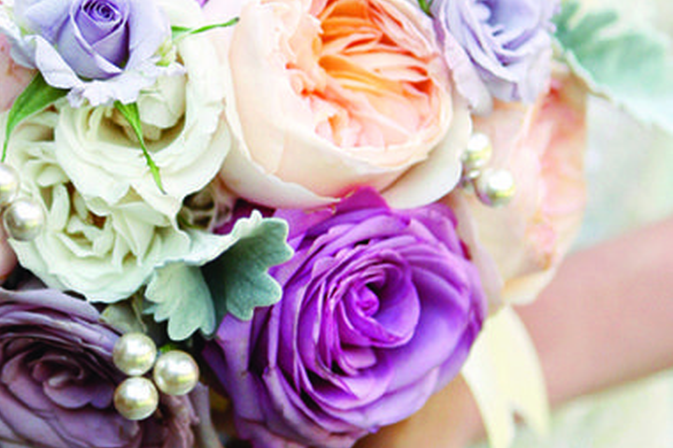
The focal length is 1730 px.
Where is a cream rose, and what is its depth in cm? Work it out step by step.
Pixel: (537, 190)
Edges: (505, 301), (558, 73)
Apparent size = √((558 - 505)² + (301 - 73)²) = 234 px
Actual size ≈ 7.2 cm
Distance from the camera = focal length · actual size / apparent size = 1730 · 7.2 / 234 = 53.2 cm
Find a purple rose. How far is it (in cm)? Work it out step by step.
Pixel: (351, 328)
Edges: (245, 438), (454, 218)
Apparent size = √((454 - 245)² + (438 - 218)²) = 303 px
Actual size ≈ 8.5 cm
Distance from the camera = focal length · actual size / apparent size = 1730 · 8.5 / 303 = 48.5 cm
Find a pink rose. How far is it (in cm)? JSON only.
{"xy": [330, 80], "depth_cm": 48.4}
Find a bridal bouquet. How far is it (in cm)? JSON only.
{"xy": [169, 131], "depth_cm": 48.4}
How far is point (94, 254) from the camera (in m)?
0.477
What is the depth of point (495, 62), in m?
0.495
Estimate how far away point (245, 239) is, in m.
0.468
